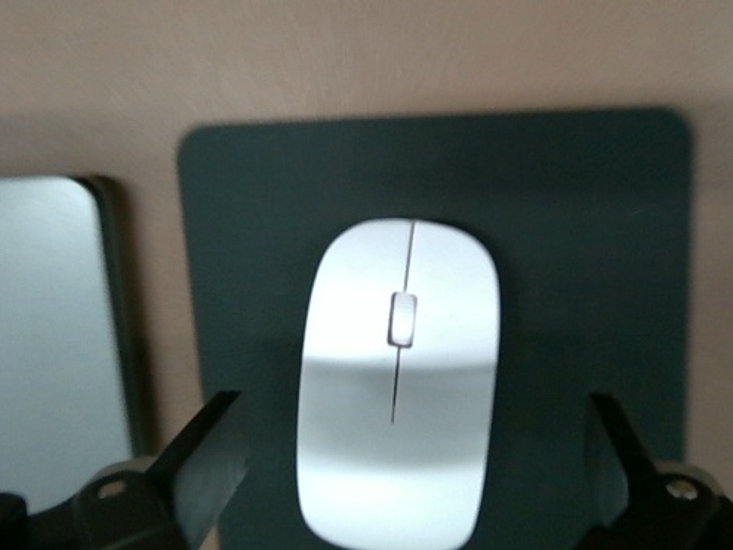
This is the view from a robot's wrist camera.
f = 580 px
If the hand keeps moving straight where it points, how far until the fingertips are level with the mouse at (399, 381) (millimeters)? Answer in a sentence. Ignoring sideways offset, the mouse at (399, 381) is ahead of the fingertips along the gripper's pointing direction by 11 mm.
